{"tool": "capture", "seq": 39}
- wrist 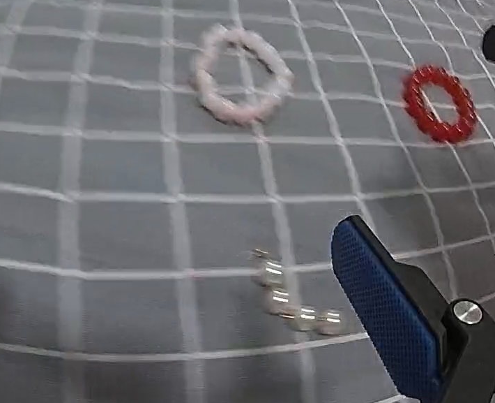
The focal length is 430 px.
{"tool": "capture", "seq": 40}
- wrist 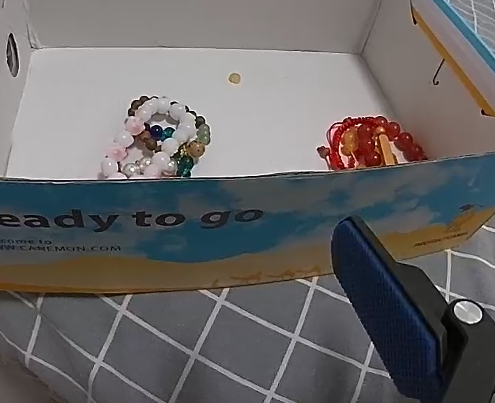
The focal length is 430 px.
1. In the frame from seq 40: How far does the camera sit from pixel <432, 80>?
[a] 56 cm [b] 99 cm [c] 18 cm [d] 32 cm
d
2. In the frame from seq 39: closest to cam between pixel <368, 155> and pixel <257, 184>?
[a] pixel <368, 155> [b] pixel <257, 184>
b
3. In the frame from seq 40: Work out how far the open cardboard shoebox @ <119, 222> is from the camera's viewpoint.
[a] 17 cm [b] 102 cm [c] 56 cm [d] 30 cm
a
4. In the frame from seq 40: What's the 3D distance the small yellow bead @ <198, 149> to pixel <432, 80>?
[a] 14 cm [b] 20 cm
b
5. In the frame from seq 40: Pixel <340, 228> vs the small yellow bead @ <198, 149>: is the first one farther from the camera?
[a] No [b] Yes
a
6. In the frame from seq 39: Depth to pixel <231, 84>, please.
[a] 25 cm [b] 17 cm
a
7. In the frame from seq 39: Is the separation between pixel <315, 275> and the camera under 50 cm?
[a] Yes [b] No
a
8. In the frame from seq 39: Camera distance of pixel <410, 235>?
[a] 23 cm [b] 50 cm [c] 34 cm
a
